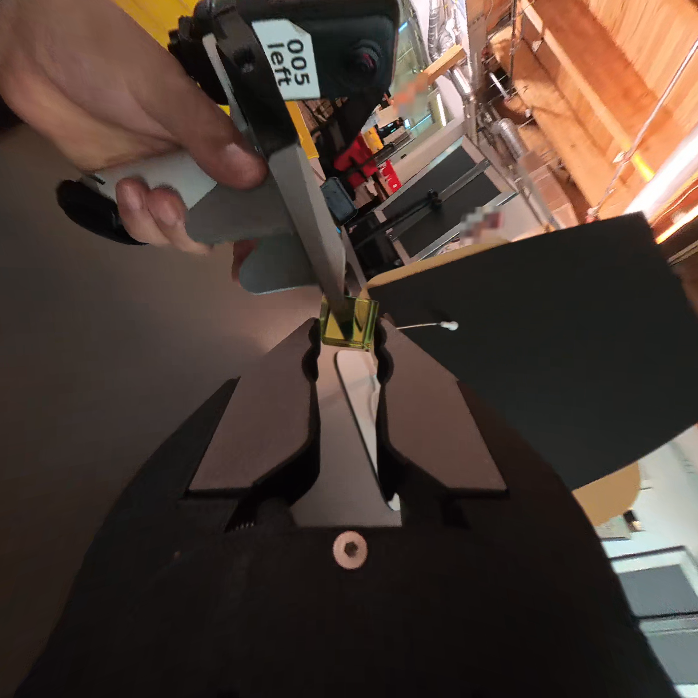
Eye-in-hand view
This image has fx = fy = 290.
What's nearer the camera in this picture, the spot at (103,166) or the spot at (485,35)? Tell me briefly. Should be the spot at (103,166).
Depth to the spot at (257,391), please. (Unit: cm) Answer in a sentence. I'd estimate 9.0 cm.
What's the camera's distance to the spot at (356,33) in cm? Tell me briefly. Approximately 15.7 cm.
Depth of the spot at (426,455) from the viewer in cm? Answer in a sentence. It's 7.0 cm away.
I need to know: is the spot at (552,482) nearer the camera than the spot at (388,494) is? yes
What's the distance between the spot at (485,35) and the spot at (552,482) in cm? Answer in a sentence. That's roughly 717.6 cm.
